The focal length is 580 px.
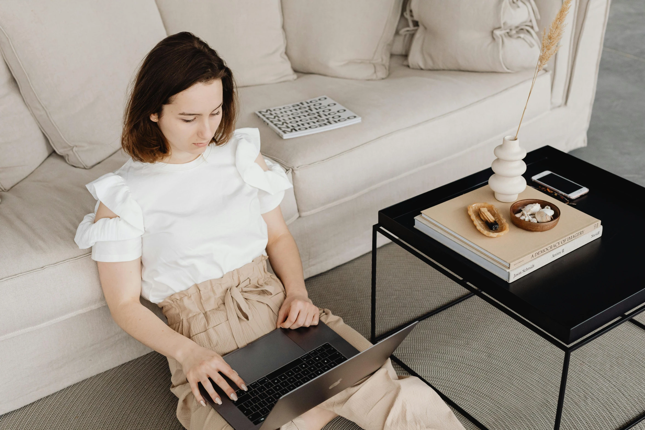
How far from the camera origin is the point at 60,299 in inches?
54.1

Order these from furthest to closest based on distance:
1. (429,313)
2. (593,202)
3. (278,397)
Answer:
(429,313)
(593,202)
(278,397)

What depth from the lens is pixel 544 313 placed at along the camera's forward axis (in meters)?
1.09

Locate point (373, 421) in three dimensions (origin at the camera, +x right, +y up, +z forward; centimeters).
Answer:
(10, -42, 118)

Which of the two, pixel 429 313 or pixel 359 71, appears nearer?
pixel 429 313

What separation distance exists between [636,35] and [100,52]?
3616 millimetres

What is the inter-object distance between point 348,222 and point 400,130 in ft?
1.12

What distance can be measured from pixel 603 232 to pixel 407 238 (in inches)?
17.4

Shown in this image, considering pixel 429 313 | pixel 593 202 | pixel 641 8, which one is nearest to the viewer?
pixel 593 202

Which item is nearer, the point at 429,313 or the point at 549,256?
the point at 549,256

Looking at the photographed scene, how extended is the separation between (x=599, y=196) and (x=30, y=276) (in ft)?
4.56

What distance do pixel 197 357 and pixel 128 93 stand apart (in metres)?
0.89

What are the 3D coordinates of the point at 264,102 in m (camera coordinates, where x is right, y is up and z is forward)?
(-0.21, 0.40, 2.04)

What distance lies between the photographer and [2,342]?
4.54 feet

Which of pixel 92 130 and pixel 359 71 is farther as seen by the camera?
pixel 359 71

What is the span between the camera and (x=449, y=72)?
7.16ft

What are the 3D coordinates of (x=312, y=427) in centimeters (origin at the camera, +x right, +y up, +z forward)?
(-2, -47, 127)

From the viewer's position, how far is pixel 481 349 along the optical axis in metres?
1.63

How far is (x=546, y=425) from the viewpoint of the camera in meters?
1.39

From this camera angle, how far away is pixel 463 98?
2.00 metres

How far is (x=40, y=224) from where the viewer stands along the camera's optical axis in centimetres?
144

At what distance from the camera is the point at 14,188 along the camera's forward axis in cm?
165

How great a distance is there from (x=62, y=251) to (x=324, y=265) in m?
0.83
